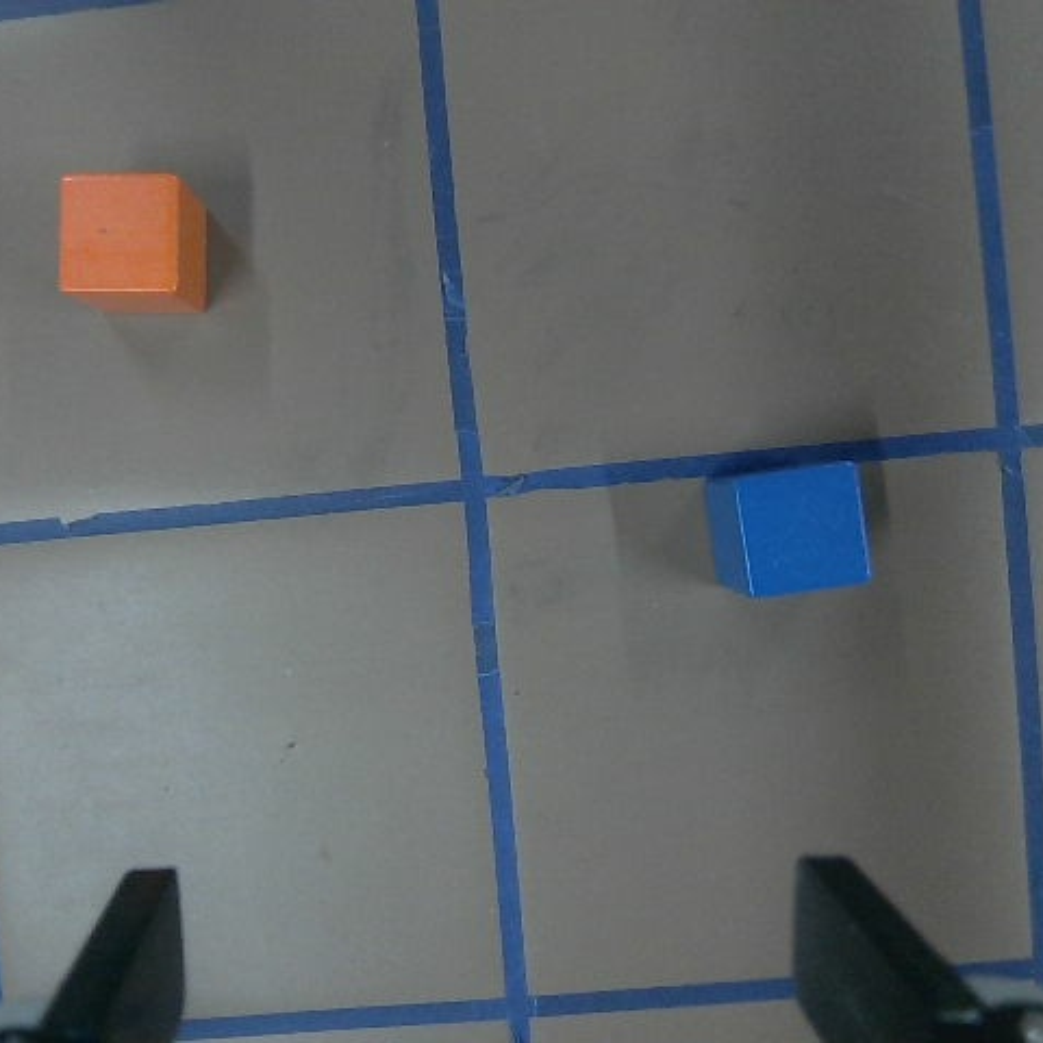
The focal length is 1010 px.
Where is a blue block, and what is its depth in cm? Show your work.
Pixel: (785, 526)
Edges: (714, 541), (862, 521)
Apparent size = sqrt((862 - 714)^2 + (541 - 521)^2) = 149 px
Physical size ≈ 5.9 cm
Depth = focal length * physical size / apparent size = 1010 * 5.9 / 149 = 40.0 cm
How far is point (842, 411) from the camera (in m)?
0.448
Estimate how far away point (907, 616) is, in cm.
45.0
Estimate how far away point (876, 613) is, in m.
0.450
